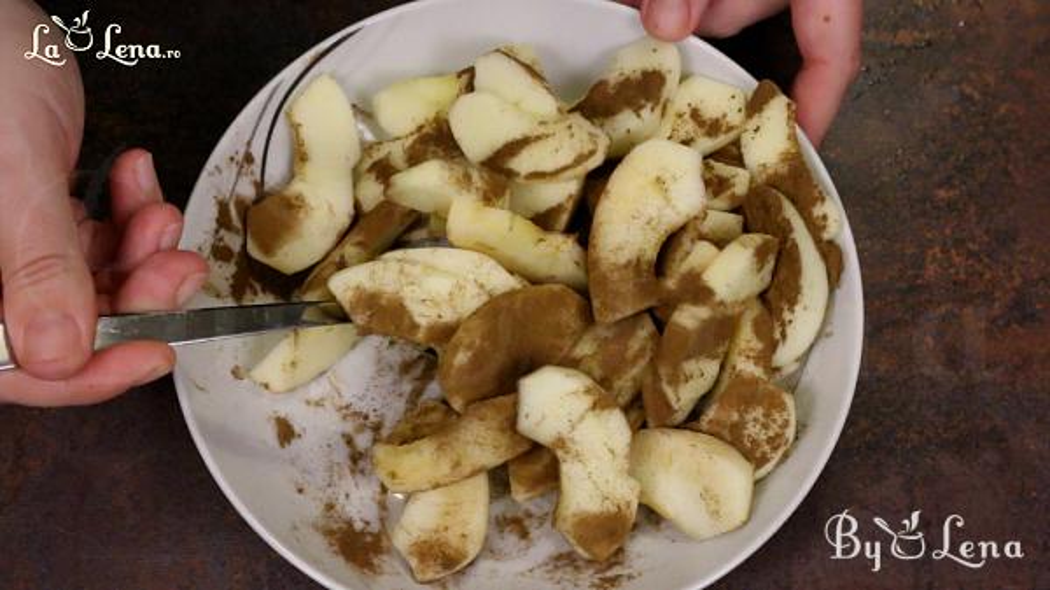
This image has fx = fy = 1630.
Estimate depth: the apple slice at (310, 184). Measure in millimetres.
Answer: 543 millimeters
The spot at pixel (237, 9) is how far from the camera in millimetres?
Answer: 620 millimeters
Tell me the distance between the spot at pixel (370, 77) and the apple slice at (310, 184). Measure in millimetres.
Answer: 46 millimeters
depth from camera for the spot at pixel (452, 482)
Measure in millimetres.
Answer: 515 millimeters
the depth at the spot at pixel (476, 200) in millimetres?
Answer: 524 millimeters
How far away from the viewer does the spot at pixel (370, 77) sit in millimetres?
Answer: 562 millimeters
